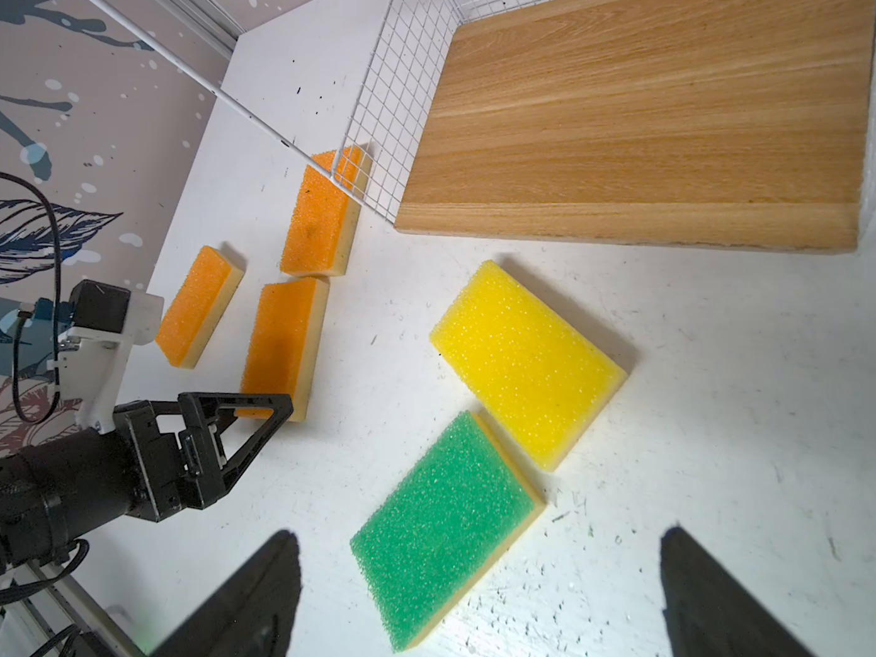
[request] In this wrist-cam shot, is the green sponge on the left or the right side of the fingers?
[reply] left
[request] How far should the end effector advance along its axis to be level with the green sponge, in cm? Digits only.
[reply] 10.7
